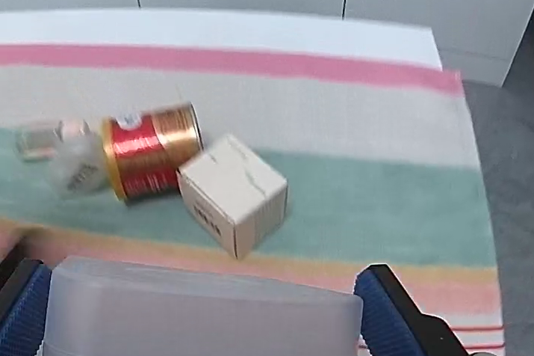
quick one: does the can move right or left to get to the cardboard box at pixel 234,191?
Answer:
right
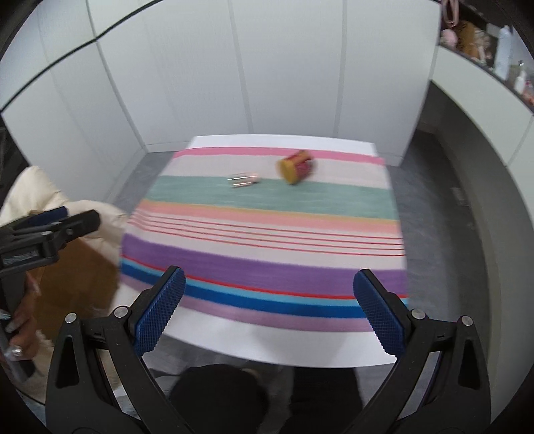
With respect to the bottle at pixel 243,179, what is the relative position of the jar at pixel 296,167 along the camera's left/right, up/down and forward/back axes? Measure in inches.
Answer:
4 in to the right / 1 in up / 1 in back
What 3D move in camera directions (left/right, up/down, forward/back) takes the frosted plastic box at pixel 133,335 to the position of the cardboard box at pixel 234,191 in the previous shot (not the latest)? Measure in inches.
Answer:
1 in to the right / 1 in up / 7 in forward
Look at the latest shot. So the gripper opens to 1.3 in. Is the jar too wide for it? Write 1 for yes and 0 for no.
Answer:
1
